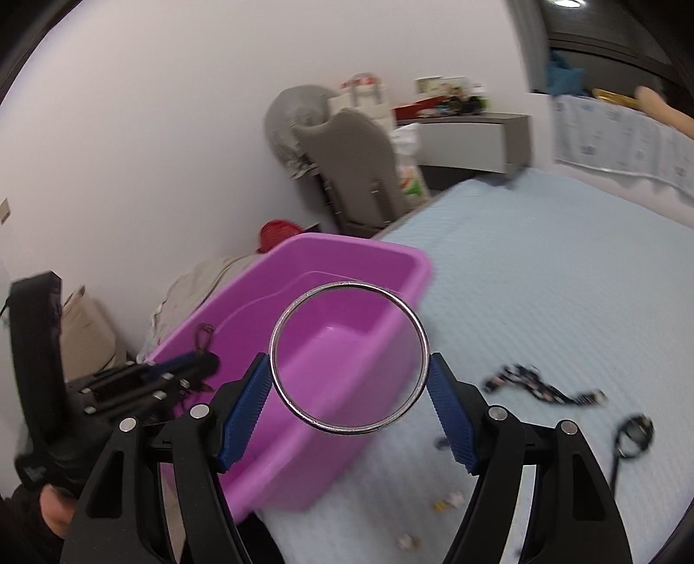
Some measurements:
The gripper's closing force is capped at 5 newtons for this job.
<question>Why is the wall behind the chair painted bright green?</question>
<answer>The wall behind the chair is actually white, not bright green.</answer>
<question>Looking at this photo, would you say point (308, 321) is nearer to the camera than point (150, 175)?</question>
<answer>Yep</answer>
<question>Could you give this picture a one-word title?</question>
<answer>Bedroom</answer>
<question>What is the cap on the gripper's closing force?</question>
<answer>The gripper's closing force is capped at 5 newtons.</answer>
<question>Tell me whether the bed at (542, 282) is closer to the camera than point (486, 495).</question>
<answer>Nope</answer>
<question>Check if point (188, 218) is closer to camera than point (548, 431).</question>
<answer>Nope</answer>
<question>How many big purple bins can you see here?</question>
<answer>There is one big purple bin.</answer>
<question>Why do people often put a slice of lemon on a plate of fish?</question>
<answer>Its sour juice brightens the flavour and helps cut the fishy taste.</answer>
